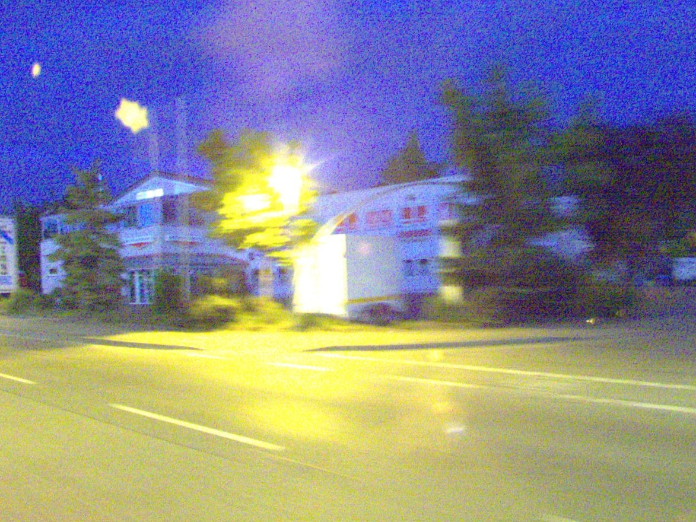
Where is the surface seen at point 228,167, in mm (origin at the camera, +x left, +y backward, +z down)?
(3070, -15360, -2322)

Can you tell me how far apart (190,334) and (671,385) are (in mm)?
12244

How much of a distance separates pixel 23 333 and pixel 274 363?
41.3 feet

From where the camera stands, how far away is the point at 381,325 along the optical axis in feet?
50.7

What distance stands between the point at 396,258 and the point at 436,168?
5702 centimetres

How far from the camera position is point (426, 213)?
35.3 metres

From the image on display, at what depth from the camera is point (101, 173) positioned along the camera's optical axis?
78.4 ft

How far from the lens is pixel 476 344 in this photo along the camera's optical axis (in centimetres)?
1285

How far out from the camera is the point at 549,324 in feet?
50.0

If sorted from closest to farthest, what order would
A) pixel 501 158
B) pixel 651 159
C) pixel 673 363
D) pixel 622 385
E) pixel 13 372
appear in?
pixel 622 385
pixel 673 363
pixel 13 372
pixel 501 158
pixel 651 159

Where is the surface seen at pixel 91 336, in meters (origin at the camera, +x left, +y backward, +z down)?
(7.34, -17.01, 2.09)

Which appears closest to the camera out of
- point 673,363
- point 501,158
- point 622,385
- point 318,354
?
point 622,385

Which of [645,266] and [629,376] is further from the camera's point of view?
[645,266]

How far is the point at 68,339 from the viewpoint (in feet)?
57.3

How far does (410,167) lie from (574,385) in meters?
64.2

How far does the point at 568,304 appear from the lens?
16610mm

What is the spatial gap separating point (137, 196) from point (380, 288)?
39.3 metres

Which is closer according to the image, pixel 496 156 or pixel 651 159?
pixel 496 156

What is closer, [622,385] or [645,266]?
[622,385]

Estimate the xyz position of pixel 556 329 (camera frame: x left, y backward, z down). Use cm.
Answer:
(-510, -1430, 162)

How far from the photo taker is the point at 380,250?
56.5ft

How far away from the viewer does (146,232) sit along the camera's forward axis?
41.1 meters

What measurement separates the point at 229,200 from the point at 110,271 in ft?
33.3
